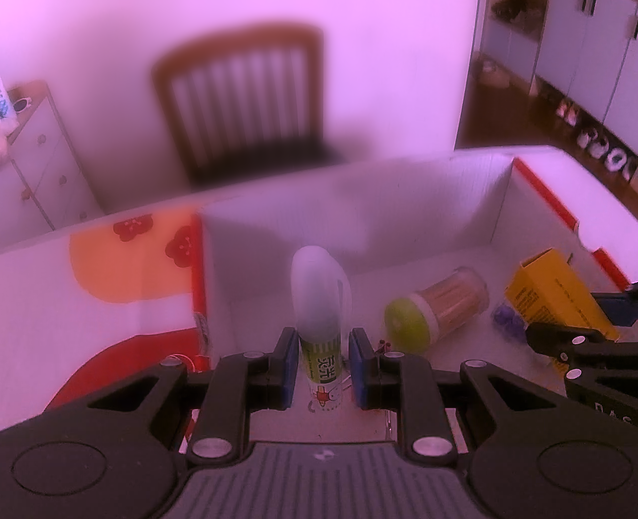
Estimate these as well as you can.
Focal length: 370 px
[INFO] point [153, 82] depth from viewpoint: 77.9cm
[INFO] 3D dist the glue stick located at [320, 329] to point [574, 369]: 10.9cm
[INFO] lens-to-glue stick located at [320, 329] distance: 14.2cm
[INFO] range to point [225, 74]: 90.0cm
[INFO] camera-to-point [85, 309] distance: 33.5cm
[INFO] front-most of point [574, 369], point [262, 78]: point [574, 369]
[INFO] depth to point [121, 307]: 33.6cm
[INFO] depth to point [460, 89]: 114.2cm
